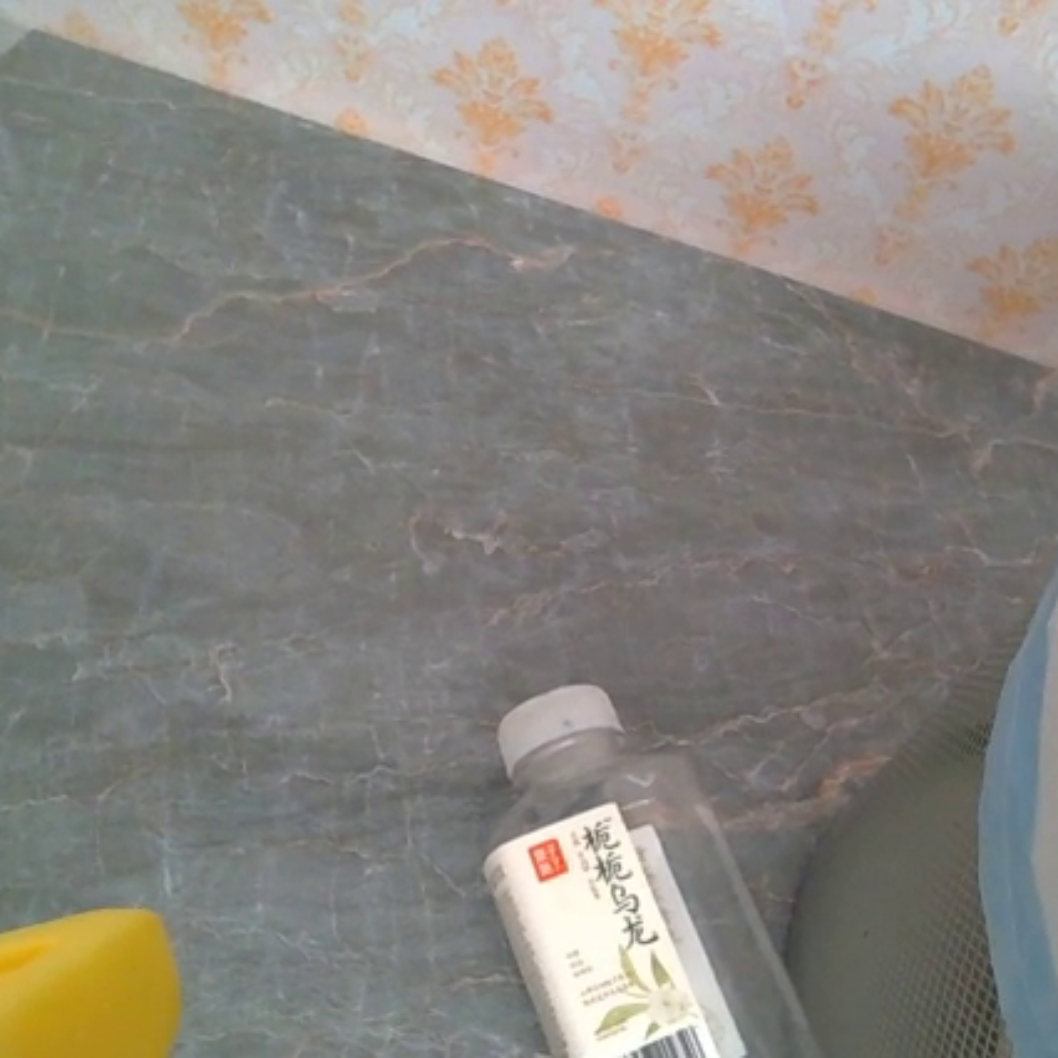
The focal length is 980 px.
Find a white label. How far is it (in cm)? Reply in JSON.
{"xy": [604, 969], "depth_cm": 27.1}
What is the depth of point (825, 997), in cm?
32.1
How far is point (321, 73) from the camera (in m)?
0.49
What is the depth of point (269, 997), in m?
0.29
